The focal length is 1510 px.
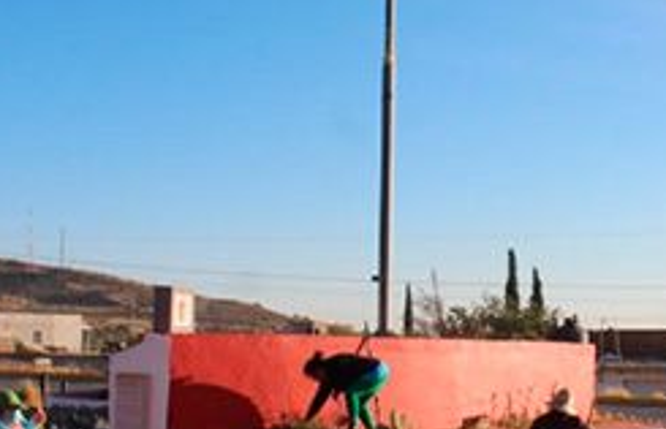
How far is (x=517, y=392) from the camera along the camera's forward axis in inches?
668

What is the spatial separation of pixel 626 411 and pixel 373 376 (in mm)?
21150

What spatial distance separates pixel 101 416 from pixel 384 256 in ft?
15.1

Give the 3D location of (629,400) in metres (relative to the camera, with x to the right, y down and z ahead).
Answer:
(7.28, 4.59, 36.63)

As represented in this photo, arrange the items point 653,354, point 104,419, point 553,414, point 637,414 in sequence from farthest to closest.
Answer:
point 653,354
point 637,414
point 104,419
point 553,414

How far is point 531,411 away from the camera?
17252 millimetres

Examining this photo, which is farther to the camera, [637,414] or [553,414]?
[637,414]

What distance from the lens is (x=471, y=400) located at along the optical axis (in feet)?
53.5

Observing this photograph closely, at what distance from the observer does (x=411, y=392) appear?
15578 millimetres

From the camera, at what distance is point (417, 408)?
15614 millimetres

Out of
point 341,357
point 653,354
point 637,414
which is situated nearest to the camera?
point 341,357

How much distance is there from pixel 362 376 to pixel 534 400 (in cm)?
354

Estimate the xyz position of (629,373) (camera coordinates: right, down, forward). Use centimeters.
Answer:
(1211, 652, 6095)

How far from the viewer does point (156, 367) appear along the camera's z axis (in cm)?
1400

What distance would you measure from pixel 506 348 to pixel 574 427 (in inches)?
194

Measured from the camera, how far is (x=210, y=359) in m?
14.1

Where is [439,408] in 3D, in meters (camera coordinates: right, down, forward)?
(1.12, 2.05, 15.87)

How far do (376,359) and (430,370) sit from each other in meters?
1.26

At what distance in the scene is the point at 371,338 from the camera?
1537 cm

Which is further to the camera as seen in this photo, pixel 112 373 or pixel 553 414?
pixel 112 373

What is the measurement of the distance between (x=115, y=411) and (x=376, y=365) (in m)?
2.53

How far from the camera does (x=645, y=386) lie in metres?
55.8
